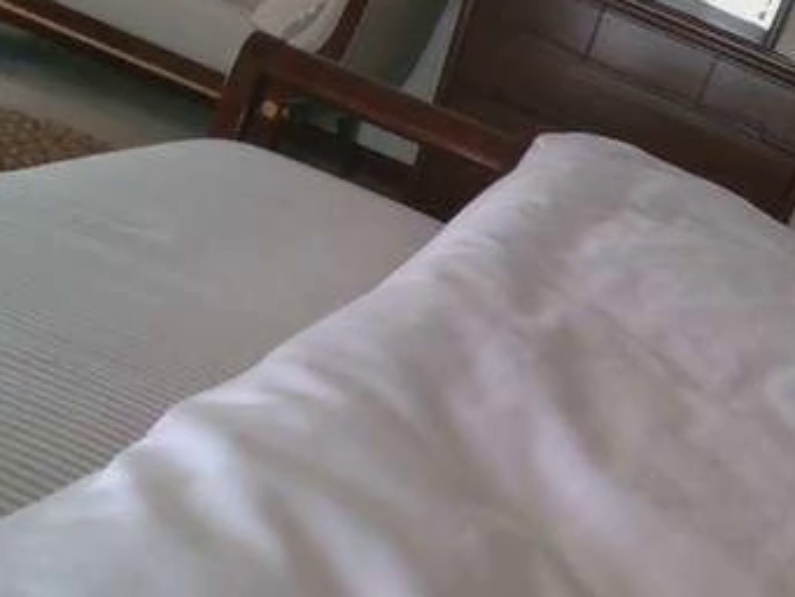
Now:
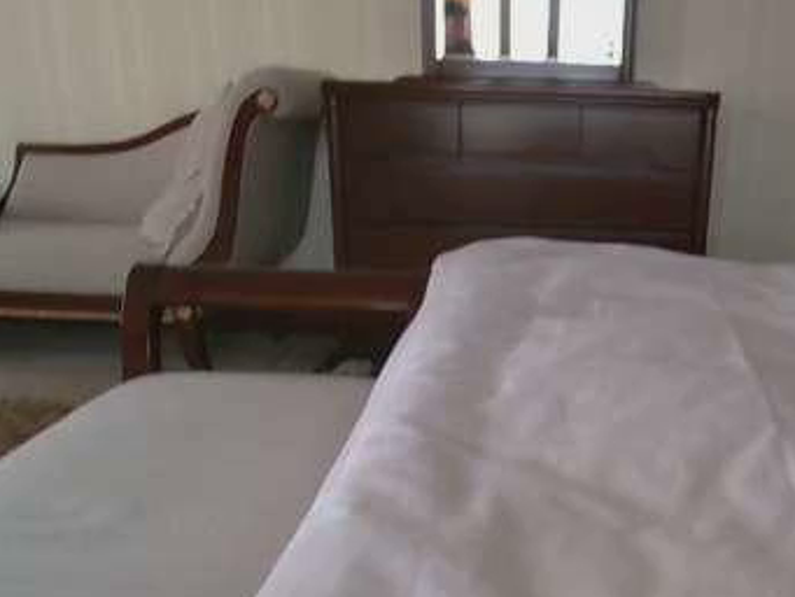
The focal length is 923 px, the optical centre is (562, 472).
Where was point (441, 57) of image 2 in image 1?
out of view
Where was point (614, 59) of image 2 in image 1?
[763, 22]
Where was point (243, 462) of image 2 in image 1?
[306, 244]
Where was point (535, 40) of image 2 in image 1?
out of view
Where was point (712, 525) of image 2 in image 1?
[747, 407]
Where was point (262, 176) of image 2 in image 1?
[390, 5]
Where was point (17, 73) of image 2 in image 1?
out of view
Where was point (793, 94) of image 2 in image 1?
out of view
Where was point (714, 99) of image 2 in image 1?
out of view
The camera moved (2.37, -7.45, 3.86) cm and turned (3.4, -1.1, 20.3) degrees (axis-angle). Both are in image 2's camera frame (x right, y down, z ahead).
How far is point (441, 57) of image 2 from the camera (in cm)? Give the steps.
Match in image 1: out of view, so can't triangulate
Estimated depth ≈ 302.0 cm
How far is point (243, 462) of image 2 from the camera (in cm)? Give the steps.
Match in image 1: (306, 244)
Lens distortion: small
Without the rotation = (306, 244) rotated by (-3.4, 1.1, -20.3) degrees = (274, 399)
Shift in y = 399 - 462 = -63 px
Pixels from centre = 399 - 472 = -73 px
Depth = (focal length * move down - pixels from centre * move ahead) / shift = (923 * (-7.45) - (-73) * 3.86) / (-63) = (-6876.35 - (-281.78)) / (-63) = -6594.57 / (-63) = 104.7 cm
